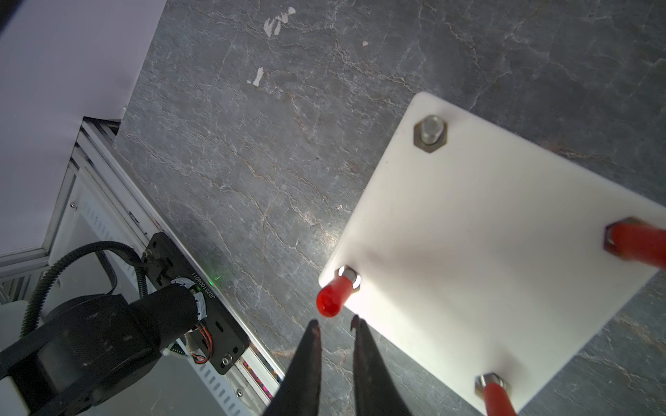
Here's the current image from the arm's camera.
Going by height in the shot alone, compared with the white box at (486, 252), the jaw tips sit lower.
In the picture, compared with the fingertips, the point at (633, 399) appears lower.
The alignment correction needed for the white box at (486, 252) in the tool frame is 3 in right and 1 in up.
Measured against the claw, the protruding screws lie right.
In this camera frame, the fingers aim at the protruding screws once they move up.
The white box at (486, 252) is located 3 in from the end effector's fingertips.
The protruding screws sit 4 in from the camera.
